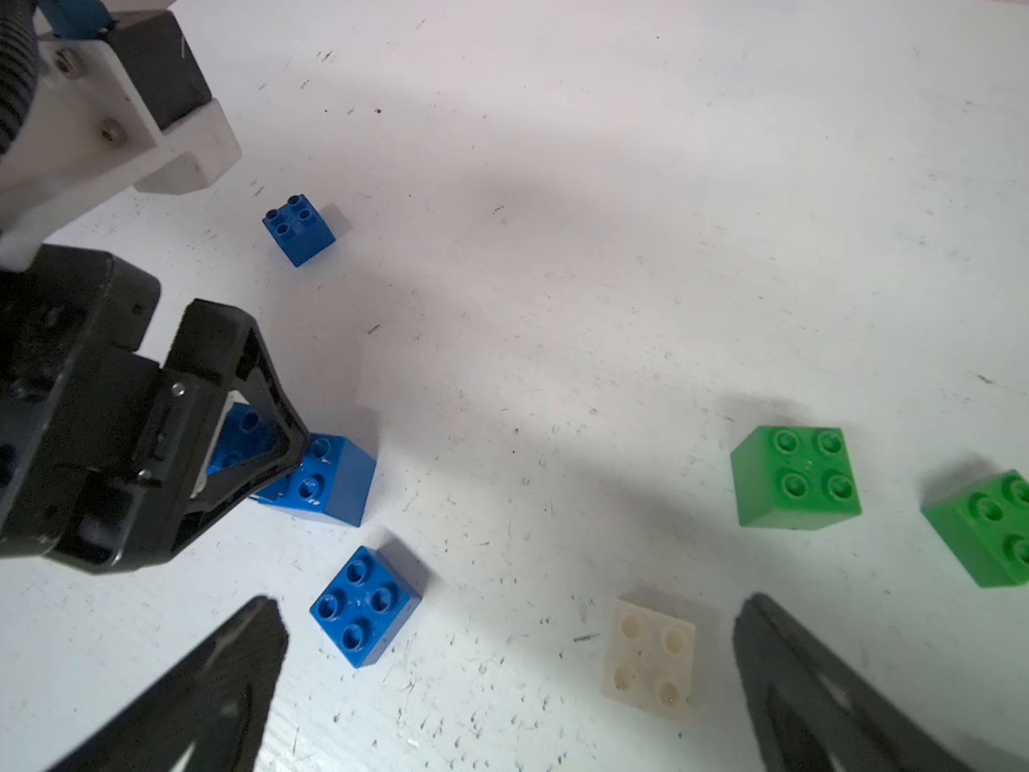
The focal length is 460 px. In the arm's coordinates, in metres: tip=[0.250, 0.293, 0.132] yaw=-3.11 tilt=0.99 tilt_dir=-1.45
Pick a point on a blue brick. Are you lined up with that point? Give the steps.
Blue brick: pixel (328, 487)
Going straight down, the gripper lands at: (550, 630)
Gap right in the image ≈ -0.091 m
Gap up in the image ≈ 0.050 m
Image right, in the arm's axes = (cos(yaw), sin(yaw)) = (cos(-3.11), sin(-3.11)) = (-1.000, -0.032)
Image up, in the arm's axes = (-sin(yaw), cos(yaw)) = (0.032, -1.000)
Move = gap right × image right + gap up × image up = -0.091 × (-1.000, -0.032) + 0.050 × (0.032, -1.000) = (0.093, -0.047) m
Target = tip + move = (0.250, 0.293) + (0.093, -0.047) = (0.343, 0.246) m
Distance to move = √(0.093² + (-0.047)²) = 0.104 m
Lined up (within 0.02 m)? 0.104 ≥ 0.02, so no
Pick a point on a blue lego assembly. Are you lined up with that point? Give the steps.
Blue lego assembly: pixel (364, 607)
Going straight down, the gripper lands at: (550, 630)
Gap right in the image ≈ -0.076 m
Gap up in the image ≈ 0.007 m
Image right, in the arm's axes = (cos(yaw), sin(yaw)) = (cos(-3.11), sin(-3.11)) = (-1.000, -0.032)
Image up, in the arm's axes = (-sin(yaw), cos(yaw)) = (0.032, -1.000)
Move = gap right × image right + gap up × image up = -0.076 × (-1.000, -0.032) + 0.007 × (0.032, -1.000) = (0.076, -0.005) m
Target = tip + move = (0.250, 0.293) + (0.076, -0.005) = (0.326, 0.288) m
Distance to move = √(0.076² + (-0.005)²) = 0.076 m
Lined up (within 0.02 m)? 0.076 ≥ 0.02, so no
